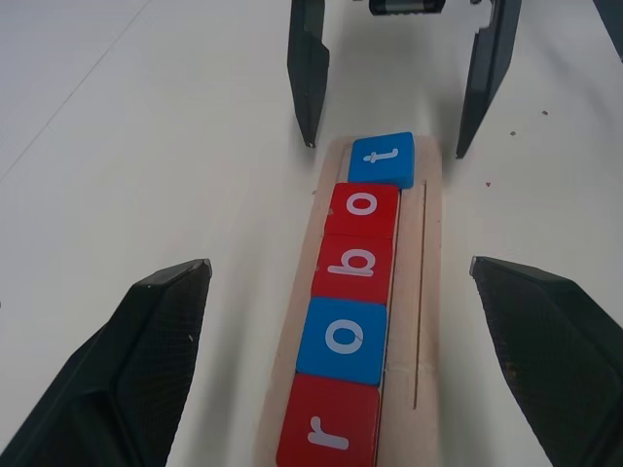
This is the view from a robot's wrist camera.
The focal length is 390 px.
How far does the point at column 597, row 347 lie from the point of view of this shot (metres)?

Roughly 0.059 meters from the viewpoint.

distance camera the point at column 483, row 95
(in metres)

0.151 meters or so.

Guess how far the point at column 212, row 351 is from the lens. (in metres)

It's 0.148 meters away.

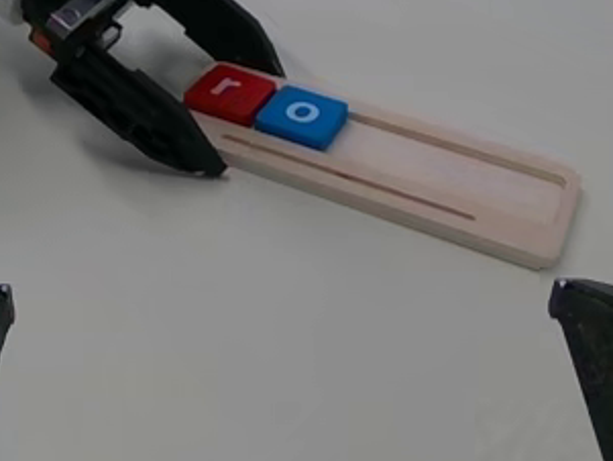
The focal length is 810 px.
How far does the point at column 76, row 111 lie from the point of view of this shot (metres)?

Roughly 0.333 meters from the viewpoint.

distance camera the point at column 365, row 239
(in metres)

0.293 meters or so.

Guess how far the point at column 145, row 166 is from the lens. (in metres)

It's 0.312 meters away.

